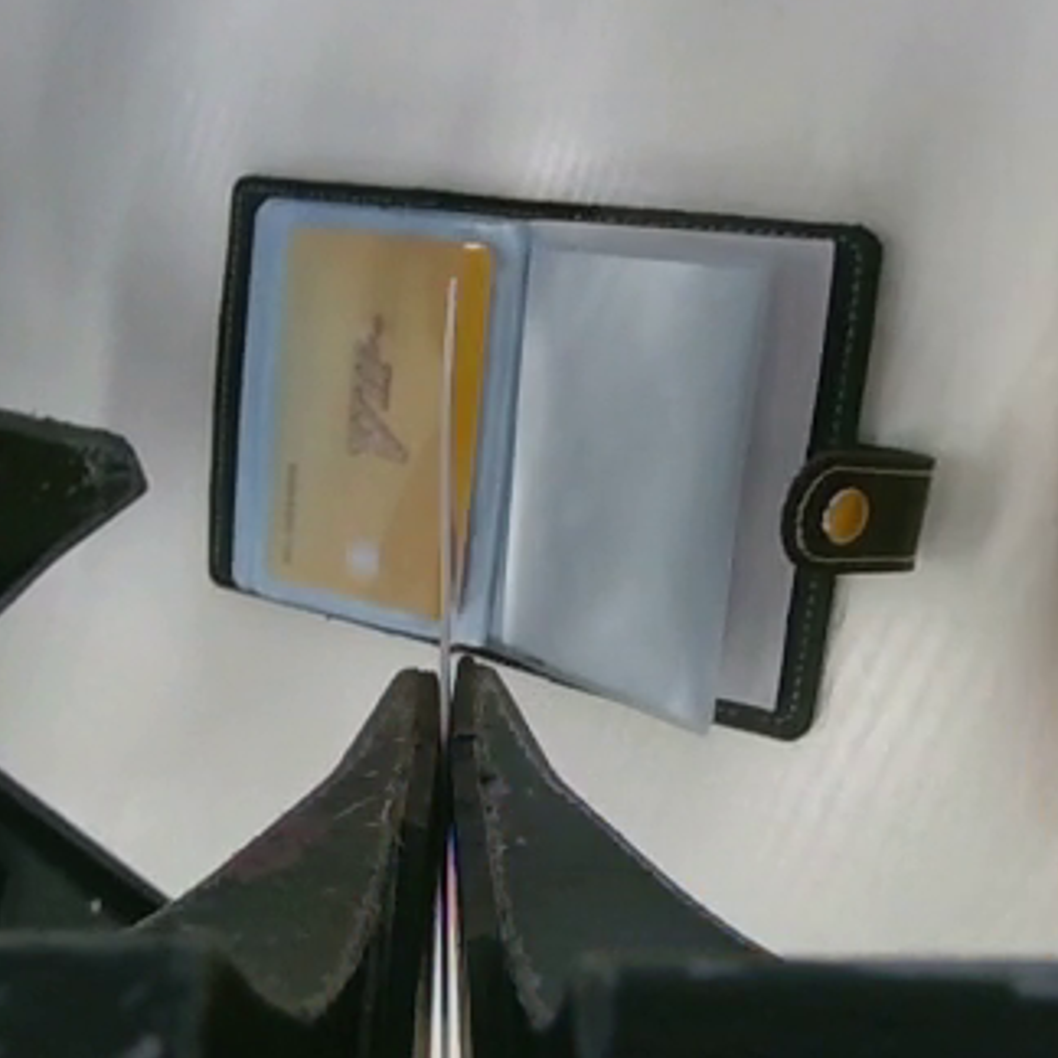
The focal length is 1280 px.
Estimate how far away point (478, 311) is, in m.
0.280
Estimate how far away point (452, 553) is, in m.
0.291
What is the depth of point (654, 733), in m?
0.283
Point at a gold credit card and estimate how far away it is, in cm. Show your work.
Position in the image: (364, 328)
Endpoints: (362, 600), (392, 232)
Span in pixels = √((392 - 362)² + (600 - 232)²) = 369 px
Actual span ≈ 8.5 cm
Depth = focal length · actual span / span in pixels = 1280 · 8.5 / 369 = 29.5 cm
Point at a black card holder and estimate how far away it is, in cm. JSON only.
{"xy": [857, 494], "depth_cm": 22.2}
